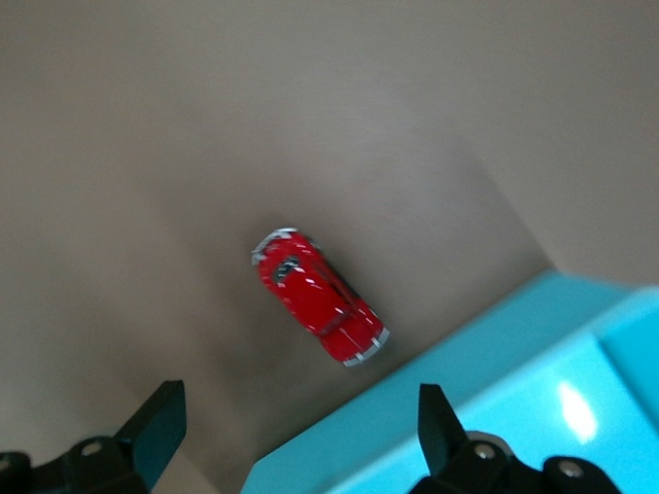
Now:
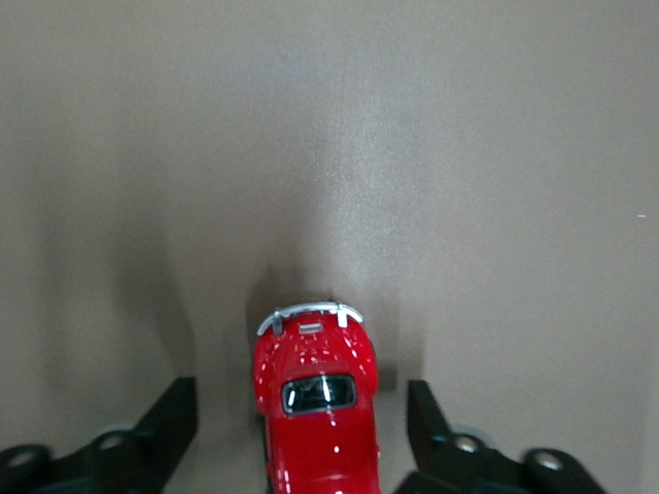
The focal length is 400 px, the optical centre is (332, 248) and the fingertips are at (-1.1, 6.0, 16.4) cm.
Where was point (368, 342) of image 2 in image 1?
[302, 238]
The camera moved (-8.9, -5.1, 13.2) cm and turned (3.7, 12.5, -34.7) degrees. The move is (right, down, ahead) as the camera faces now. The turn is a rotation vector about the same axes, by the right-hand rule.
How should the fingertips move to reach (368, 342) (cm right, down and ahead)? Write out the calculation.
Match in image 1: (302, 238)
Lens distortion: small
Without the rotation = (302, 238) rotated by (-3.7, -12.5, 34.7) degrees = (221, 220)
Parallax in x = 221 − 368 = -147 px
Pixels from centre = 221 − 332 = -111 px
Depth = (focal length × move right − pixels from centre × move ahead) ÷ parallax = (400 × (-8.9) − (-111) × 13.2) ÷ (-147) = (-3560 − (-1465.2)) ÷ (-147) = -2094.8 ÷ (-147) = 14.3 cm
Right of the camera = (x − centre x) × depth ÷ focal length = (368 − 332) × 14.3 ÷ 400 = 1.3 cm
Down from the camera = (y − centre y) × depth ÷ focal length = (342 − 248) × 14.3 ÷ 400 = 3.4 cm
Offset = (right, down, depth) − fingertips = (1.3, 3.4, 14.3) − (-1.1, 6.0, 16.4) = (2.4, -2.6, -2.1) cm
Between the fingers? no
